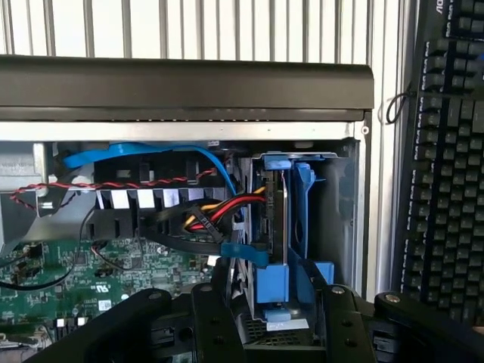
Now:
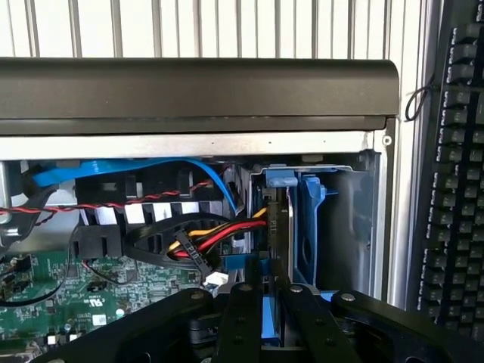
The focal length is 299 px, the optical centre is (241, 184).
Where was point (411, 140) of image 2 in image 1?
[392, 140]
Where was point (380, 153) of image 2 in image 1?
[359, 141]
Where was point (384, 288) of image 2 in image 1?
[365, 256]
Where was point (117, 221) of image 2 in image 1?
[129, 206]
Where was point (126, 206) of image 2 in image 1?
[139, 191]
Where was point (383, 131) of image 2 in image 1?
[362, 123]
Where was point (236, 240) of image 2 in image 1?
[236, 223]
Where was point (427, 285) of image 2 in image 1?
[408, 272]
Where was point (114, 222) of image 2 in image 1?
[127, 207]
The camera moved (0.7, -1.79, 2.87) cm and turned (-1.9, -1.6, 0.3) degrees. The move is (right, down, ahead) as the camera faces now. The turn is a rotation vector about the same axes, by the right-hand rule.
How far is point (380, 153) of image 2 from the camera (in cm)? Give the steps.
Match in image 1: (359, 141)
Lens distortion: small
Without the rotation = (359, 141) rotated by (1.9, 1.6, -0.3) degrees = (369, 130)
Disparity in y = 130 − 153 = -23 px
Pixels from centre = 130 − 184 = -54 px
Depth = (focal length × move down − pixels from centre × move ahead) ÷ disparity = (299 × (-1.79) − (-54) × 2.87) ÷ (-23) = (-535.21 − (-154.98)) ÷ (-23) = -380.23 ÷ (-23) = 16.5 cm
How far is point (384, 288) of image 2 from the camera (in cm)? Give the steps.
Match in image 1: (365, 256)
Lens distortion: small
Without the rotation = (365, 256) rotated by (1.9, 1.6, -0.3) degrees = (374, 246)
Disparity in y = 246 − 288 = -42 px
Pixels from centre = 246 − 184 = 62 px
Depth = (focal length × move down − pixels from centre × move ahead) ÷ disparity = (299 × (-1.79) − 62 × 2.87) ÷ (-42) = (-535.21 − 177.94) ÷ (-42) = -713.15 ÷ (-42) = 17.0 cm
